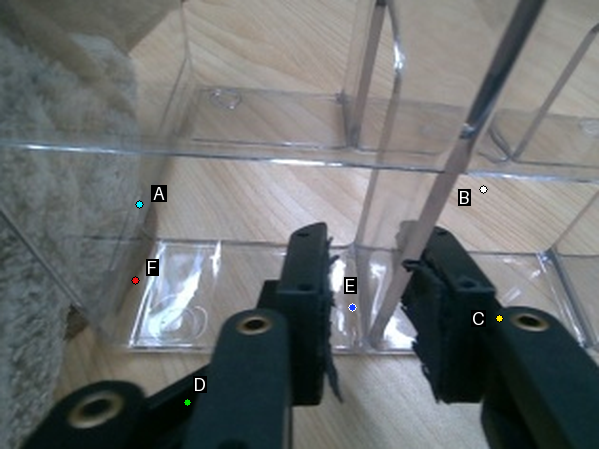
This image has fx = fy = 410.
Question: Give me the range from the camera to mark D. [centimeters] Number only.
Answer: 6.4

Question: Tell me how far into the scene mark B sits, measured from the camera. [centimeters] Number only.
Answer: 18.7

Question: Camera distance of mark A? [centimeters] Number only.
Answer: 16.5

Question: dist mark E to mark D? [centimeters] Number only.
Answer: 7.9

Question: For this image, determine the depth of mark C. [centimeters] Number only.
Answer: 6.5

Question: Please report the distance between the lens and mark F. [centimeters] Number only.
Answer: 13.9

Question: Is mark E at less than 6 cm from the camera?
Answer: No.

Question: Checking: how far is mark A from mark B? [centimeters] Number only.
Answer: 15.0

